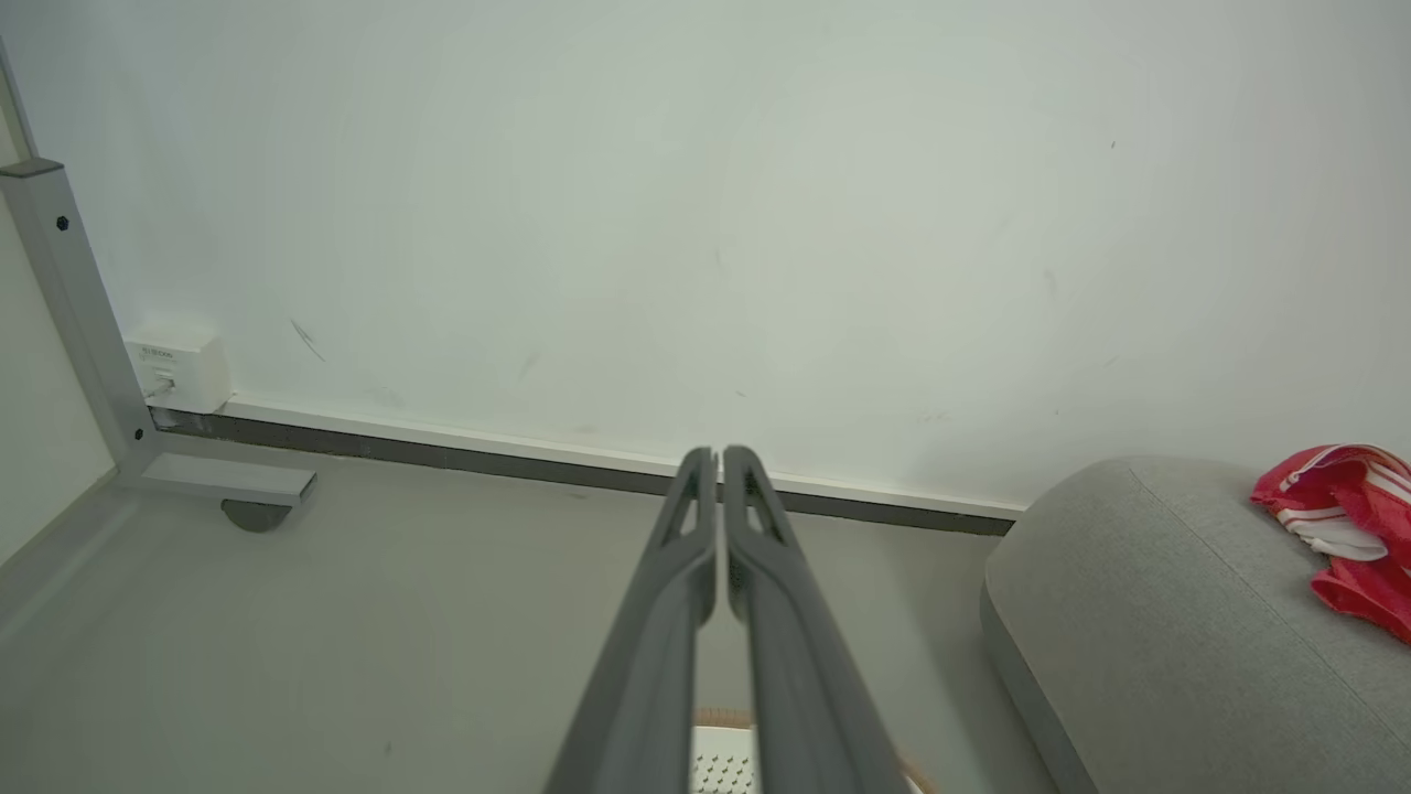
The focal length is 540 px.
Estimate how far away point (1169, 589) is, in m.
0.459
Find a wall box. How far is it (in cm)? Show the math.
Pixel: (175, 369)
Endpoints: (177, 326), (177, 409)
Span in pixels = 409 - 326 = 83 px
True span ≈ 10.0 cm
Distance = focal length × true span / span in pixels = 540 × 10.0 / 83 = 65.1 cm
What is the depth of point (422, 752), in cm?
47.7
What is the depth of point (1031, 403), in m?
0.784
